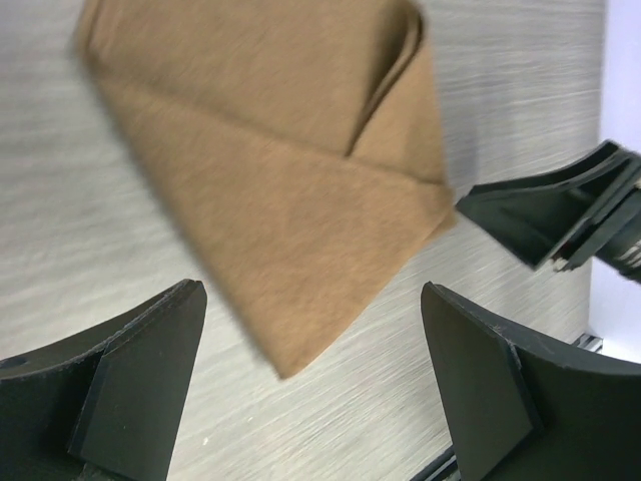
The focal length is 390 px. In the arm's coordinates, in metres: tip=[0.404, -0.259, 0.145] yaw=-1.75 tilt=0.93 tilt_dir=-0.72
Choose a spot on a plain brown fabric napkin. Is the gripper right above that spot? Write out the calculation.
Plain brown fabric napkin: at (278, 119)
Spot straight below the gripper: (201, 251)
Error right in the image ≈ 0.055 m
Error up in the image ≈ 0.087 m
Image right, in the arm's axes = (cos(yaw), sin(yaw)) = (cos(-1.75), sin(-1.75)) = (-0.178, -0.984)
Image up, in the arm's axes = (-sin(yaw), cos(yaw)) = (0.984, -0.178)
Move = error right · image right + error up · image up = 0.055 · (-0.178, -0.984) + 0.087 · (0.984, -0.178) = (0.076, -0.070) m
New position = tip + move = (0.404, -0.259) + (0.076, -0.070) = (0.480, -0.329) m
Length of the move = √(0.076² + (-0.070)²) = 0.103 m
Lined up (within 0.02 m)? 0.103 ≥ 0.02, so no
